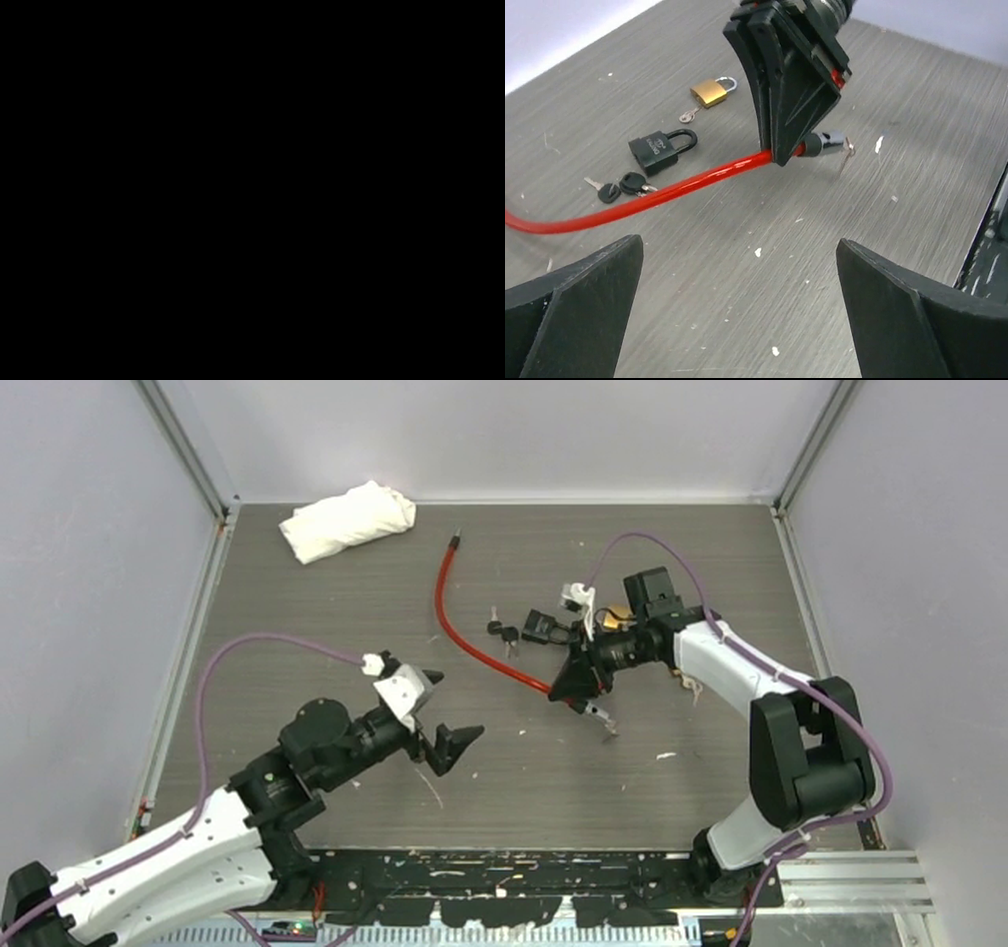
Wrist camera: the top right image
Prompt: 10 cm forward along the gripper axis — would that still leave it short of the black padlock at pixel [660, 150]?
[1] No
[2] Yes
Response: [2] Yes

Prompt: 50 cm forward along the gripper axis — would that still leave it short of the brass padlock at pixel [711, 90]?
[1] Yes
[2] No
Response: [2] No

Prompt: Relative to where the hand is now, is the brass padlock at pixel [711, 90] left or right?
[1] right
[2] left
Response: [2] left

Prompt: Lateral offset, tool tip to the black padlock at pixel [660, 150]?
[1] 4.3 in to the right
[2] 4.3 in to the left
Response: [2] 4.3 in to the left

